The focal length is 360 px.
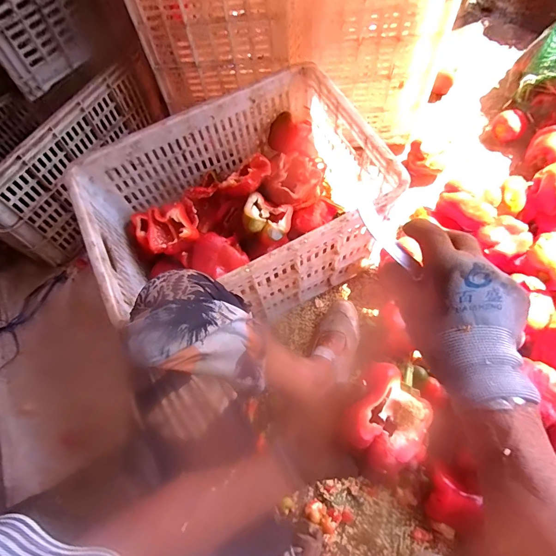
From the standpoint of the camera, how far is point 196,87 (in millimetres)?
820

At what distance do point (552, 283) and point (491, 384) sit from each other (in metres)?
0.627

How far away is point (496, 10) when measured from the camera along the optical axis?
123.8cm

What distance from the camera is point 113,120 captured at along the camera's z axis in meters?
0.840

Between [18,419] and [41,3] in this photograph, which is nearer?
[41,3]

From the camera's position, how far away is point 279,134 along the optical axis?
2.597 feet

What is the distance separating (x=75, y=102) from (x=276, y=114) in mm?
408

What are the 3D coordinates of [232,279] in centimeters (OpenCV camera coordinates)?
(-6.9, 0.2, 55.1)

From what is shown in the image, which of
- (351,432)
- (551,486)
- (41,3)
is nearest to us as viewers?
(551,486)

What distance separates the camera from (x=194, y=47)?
0.707 meters

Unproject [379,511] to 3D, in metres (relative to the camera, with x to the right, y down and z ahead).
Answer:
(0.188, 0.434, 0.670)

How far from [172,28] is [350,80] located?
0.382 m

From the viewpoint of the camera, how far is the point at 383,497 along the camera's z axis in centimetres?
67.8

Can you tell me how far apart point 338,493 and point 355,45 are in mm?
880

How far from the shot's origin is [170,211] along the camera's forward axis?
0.754m

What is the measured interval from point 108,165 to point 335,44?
1.664ft

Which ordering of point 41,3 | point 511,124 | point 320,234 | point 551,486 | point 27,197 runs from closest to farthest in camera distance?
point 551,486
point 320,234
point 41,3
point 27,197
point 511,124

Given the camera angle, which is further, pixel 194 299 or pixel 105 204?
pixel 105 204

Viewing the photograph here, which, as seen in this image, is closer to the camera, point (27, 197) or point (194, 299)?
point (194, 299)

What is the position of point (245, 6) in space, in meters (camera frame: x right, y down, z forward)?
(-0.057, -0.484, 0.645)

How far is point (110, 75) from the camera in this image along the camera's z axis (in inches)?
30.51

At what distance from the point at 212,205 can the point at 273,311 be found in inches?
10.62

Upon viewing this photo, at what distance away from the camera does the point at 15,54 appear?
2.137ft
